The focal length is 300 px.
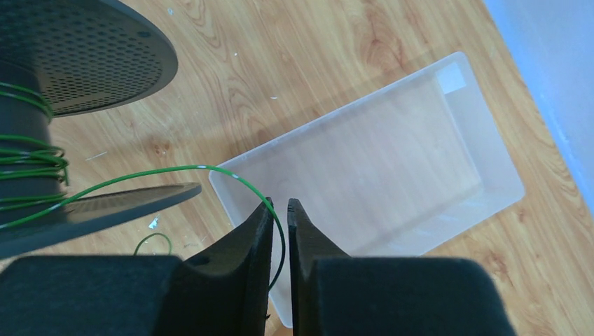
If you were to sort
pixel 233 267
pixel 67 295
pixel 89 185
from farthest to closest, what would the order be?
pixel 89 185
pixel 233 267
pixel 67 295

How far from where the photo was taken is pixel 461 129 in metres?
0.365

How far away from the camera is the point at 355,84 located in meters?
0.355

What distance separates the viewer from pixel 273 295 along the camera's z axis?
32.7 centimetres

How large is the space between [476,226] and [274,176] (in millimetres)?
262

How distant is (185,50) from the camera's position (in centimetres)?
33.1

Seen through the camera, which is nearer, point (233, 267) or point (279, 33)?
point (233, 267)

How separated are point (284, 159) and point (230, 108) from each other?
0.276 ft

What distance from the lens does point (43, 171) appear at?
0.383 ft

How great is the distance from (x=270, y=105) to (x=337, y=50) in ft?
0.338

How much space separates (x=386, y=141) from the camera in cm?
35.8

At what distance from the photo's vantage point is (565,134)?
383 mm

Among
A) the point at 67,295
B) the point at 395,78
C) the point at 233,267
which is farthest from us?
the point at 395,78

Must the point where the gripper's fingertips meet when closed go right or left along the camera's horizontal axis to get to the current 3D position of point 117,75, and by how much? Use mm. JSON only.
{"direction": "left", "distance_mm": 78}

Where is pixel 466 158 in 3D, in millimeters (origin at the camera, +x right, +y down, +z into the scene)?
(212, -9, 370)

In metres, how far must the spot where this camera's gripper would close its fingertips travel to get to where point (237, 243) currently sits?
0.061

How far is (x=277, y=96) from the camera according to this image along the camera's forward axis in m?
0.343

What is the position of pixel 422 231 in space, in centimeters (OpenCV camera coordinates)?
(14.9, 7.6, 35.1)

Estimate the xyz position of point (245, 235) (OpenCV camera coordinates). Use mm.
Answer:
(-16, 22, 97)

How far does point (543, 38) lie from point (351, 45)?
0.734 ft

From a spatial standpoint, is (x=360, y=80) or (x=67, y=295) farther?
(x=360, y=80)

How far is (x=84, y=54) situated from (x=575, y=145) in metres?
0.511

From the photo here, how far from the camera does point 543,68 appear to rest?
365 millimetres

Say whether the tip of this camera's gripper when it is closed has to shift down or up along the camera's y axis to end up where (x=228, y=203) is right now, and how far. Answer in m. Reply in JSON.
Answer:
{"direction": "down", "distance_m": 0.022}

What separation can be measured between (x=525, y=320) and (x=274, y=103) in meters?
0.419

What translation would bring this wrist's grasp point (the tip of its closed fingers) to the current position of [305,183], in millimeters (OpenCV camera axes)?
(18, 1, 197)

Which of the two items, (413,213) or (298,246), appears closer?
(298,246)
